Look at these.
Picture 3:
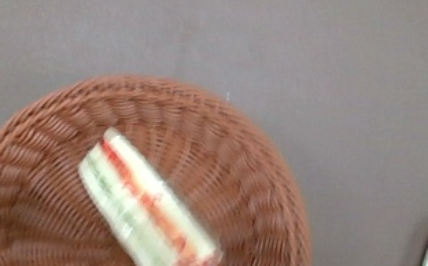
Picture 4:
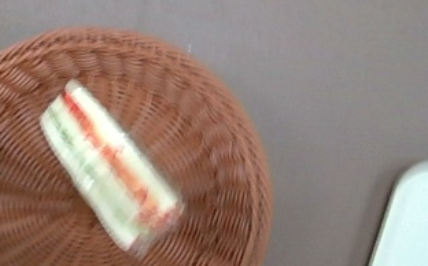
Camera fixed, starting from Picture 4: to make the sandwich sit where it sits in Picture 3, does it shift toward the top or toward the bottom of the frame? toward the bottom
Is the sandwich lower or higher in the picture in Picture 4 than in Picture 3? higher
